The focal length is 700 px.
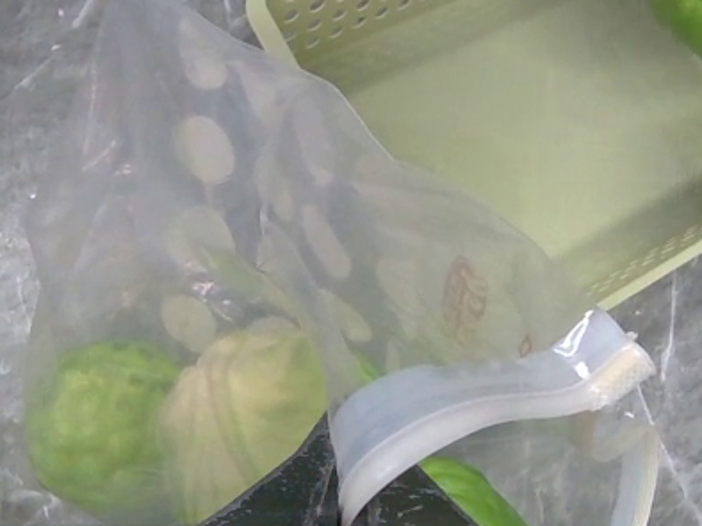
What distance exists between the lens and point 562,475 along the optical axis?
378 millimetres

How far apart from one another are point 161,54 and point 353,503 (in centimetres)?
34.7

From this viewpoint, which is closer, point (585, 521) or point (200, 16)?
point (585, 521)

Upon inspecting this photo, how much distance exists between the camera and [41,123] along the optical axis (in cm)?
38.4

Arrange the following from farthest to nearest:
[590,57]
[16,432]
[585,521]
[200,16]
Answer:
[590,57] → [200,16] → [585,521] → [16,432]

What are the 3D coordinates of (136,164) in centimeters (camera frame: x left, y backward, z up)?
(11.3, -38.1, 5.1)

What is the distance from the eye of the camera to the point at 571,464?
0.380 m

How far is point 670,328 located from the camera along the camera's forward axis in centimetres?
40.9

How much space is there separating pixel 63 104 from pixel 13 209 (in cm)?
6.3

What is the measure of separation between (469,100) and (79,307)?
24.8 centimetres

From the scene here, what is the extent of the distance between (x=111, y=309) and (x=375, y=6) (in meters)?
0.213

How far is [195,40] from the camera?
15.61 inches

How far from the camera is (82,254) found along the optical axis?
36.8 centimetres

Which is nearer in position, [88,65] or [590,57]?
[88,65]

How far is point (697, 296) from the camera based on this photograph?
0.417 m

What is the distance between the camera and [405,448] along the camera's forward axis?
0.109m

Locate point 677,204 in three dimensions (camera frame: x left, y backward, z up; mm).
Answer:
(-205, -430, 37)
